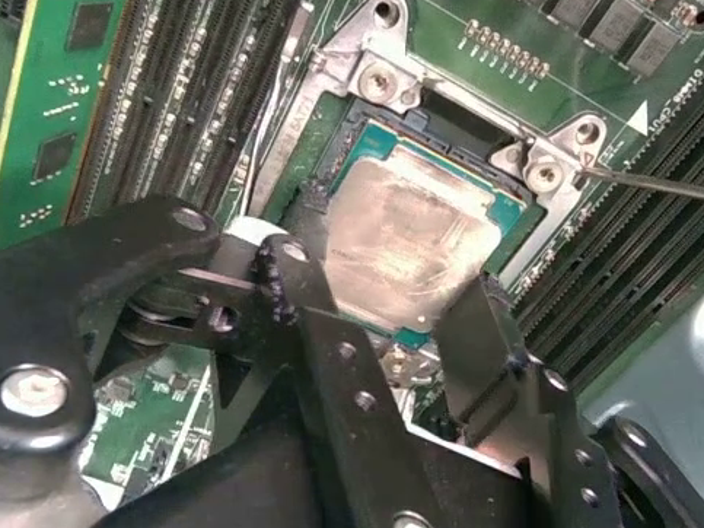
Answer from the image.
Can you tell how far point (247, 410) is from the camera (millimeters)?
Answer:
97 millimeters
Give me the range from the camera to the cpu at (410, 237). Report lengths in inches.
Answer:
5.6 inches
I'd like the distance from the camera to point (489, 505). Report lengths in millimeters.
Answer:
80 millimeters
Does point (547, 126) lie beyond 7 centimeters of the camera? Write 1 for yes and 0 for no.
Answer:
1
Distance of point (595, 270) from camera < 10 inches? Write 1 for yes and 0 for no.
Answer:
1
